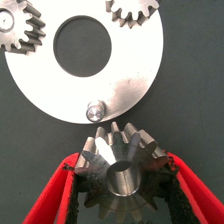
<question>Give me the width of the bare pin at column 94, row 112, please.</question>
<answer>The true width of the bare pin at column 94, row 112 is 0.014 m.</answer>
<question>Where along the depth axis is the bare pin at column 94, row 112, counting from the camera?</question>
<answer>The distance between the camera and the bare pin at column 94, row 112 comes out to 0.145 m.</answer>
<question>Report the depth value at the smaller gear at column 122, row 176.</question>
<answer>Looking through the camera, the smaller gear at column 122, row 176 is about 0.080 m away.</answer>
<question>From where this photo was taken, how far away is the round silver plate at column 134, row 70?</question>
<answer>Along the camera's viewing axis, the round silver plate at column 134, row 70 is 0.160 m out.</answer>
